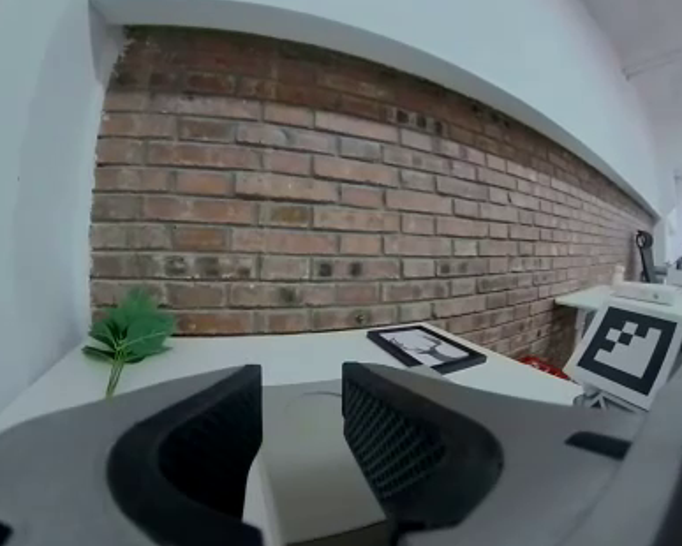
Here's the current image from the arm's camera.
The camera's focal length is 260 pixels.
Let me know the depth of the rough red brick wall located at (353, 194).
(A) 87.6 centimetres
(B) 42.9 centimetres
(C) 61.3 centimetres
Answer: (C) 61.3 centimetres
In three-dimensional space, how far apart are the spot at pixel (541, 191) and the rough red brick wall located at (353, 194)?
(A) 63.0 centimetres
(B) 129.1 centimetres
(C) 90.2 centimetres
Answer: (C) 90.2 centimetres
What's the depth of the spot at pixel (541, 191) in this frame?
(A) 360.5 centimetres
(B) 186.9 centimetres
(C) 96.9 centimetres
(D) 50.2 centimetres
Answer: (C) 96.9 centimetres
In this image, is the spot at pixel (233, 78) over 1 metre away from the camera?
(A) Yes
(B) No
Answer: (B) No
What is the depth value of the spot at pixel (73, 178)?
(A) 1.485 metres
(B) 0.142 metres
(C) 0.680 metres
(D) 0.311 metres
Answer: (D) 0.311 metres
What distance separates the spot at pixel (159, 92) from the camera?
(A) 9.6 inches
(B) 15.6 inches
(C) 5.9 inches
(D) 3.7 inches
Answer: (B) 15.6 inches
